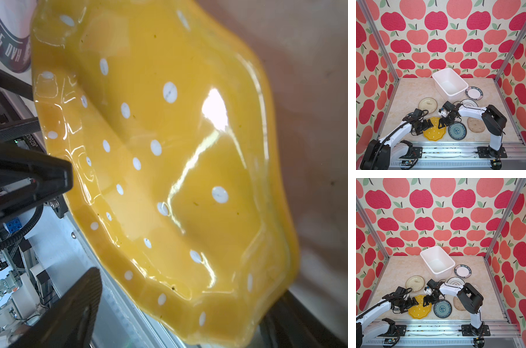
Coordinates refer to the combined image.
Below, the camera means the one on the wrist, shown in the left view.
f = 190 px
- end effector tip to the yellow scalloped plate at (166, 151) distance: 5.9 centimeters
